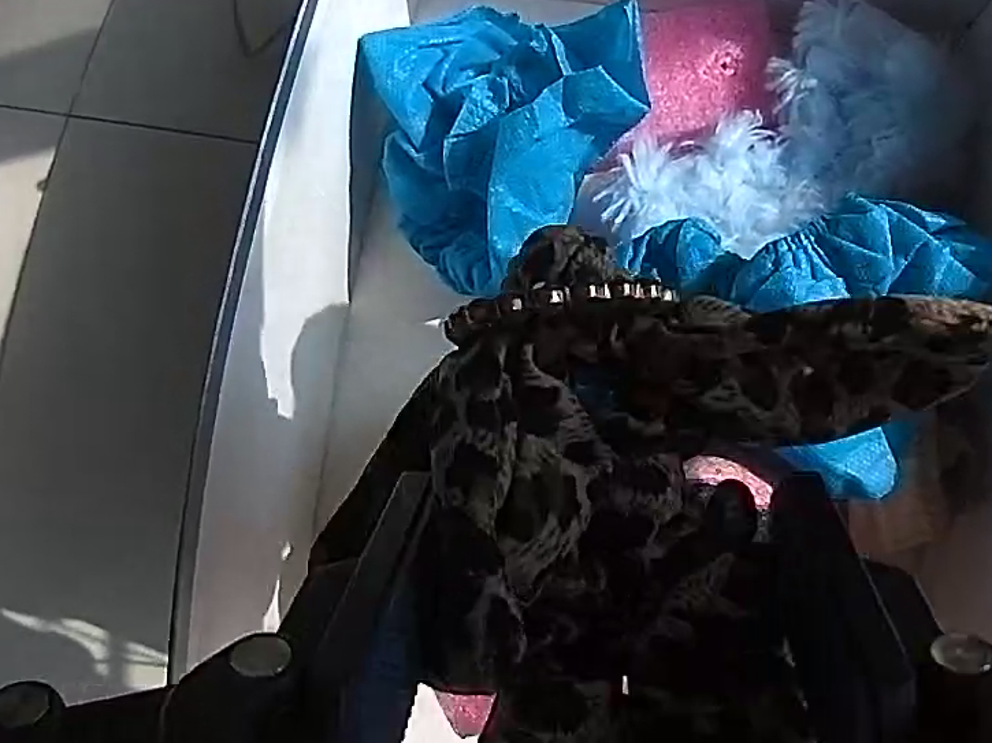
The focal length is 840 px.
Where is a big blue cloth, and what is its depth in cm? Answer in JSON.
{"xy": [502, 111], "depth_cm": 23.6}
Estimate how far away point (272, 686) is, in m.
0.071
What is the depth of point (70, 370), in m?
0.811
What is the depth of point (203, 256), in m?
0.841
